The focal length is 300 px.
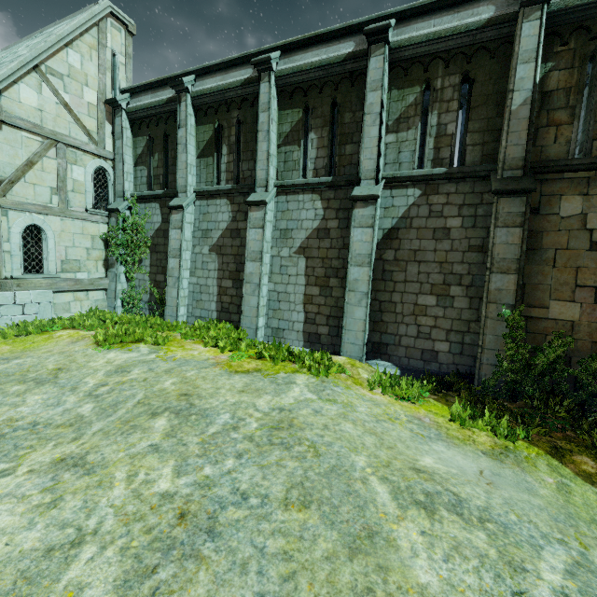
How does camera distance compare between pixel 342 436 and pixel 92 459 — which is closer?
pixel 92 459

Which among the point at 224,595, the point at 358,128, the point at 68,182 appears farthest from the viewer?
the point at 68,182

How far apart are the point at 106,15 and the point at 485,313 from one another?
18675 mm

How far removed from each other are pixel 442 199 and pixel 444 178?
0.55 metres

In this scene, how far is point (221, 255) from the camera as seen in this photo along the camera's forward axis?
456 inches

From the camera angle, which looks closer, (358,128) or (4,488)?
(4,488)

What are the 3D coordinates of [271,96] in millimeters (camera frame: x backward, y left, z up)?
(-10023, 893, 6781)

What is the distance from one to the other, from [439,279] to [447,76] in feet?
18.3

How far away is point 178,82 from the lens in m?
11.1

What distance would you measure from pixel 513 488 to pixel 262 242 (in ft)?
28.3

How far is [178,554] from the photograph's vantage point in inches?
103

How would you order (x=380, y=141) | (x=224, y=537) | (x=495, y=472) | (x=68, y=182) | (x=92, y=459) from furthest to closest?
1. (x=68, y=182)
2. (x=380, y=141)
3. (x=495, y=472)
4. (x=92, y=459)
5. (x=224, y=537)

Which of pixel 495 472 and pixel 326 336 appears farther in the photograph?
pixel 326 336

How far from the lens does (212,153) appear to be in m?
11.7

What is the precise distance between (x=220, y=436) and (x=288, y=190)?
838cm

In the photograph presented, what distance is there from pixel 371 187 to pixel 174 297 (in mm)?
8342

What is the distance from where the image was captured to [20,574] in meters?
2.40

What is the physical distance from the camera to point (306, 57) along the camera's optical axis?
31.9 ft

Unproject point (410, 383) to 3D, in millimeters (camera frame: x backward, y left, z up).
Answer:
(-7422, -2795, -2122)

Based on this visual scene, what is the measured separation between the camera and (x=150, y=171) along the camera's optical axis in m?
13.2

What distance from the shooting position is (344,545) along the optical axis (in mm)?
2795

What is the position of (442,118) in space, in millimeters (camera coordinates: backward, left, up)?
(-8391, -4051, 5074)

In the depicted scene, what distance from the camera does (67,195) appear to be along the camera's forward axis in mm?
11969
